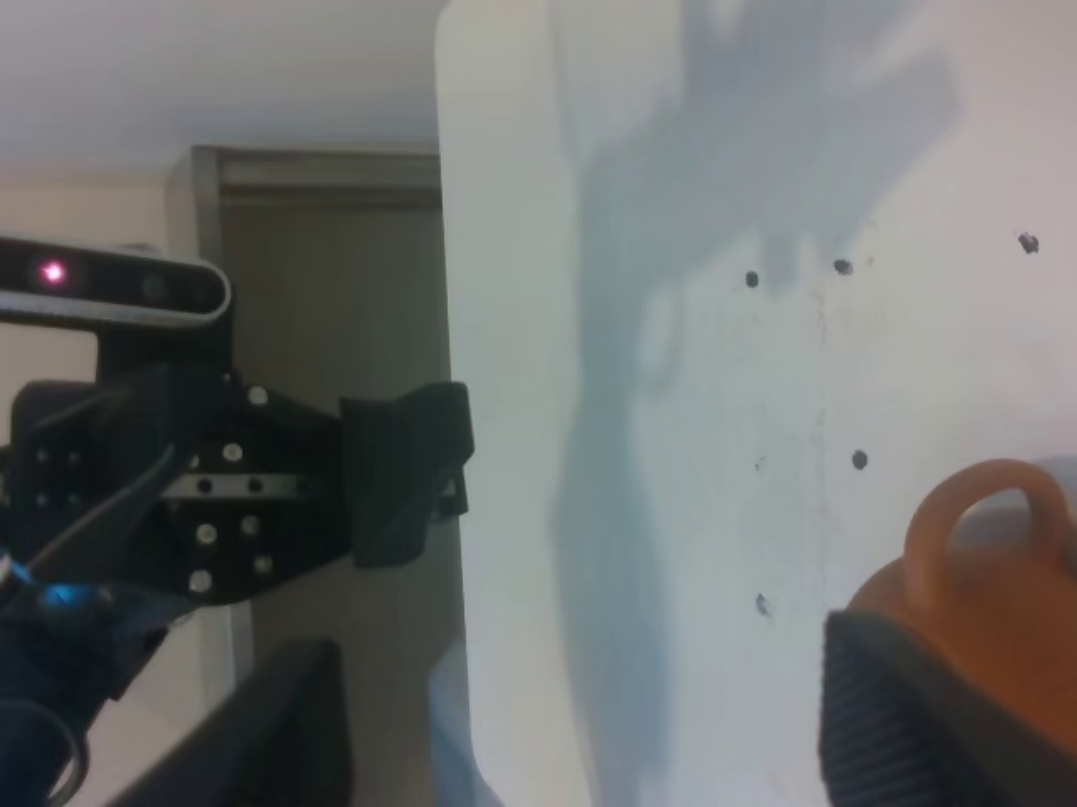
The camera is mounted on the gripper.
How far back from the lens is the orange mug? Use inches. Maybe 10.4in.
